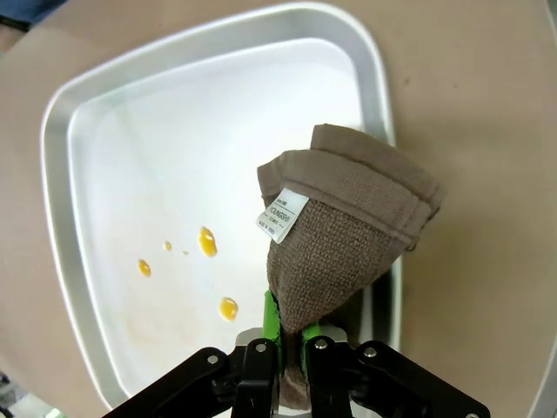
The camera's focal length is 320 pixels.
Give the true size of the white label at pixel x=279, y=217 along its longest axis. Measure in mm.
19 mm.
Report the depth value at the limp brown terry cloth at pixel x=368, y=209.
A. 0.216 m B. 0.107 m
B.
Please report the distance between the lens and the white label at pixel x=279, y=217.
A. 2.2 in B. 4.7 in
B.
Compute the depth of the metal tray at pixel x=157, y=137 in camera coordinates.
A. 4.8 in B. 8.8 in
B.
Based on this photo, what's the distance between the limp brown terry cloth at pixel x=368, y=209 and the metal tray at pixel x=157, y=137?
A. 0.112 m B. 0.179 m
B.
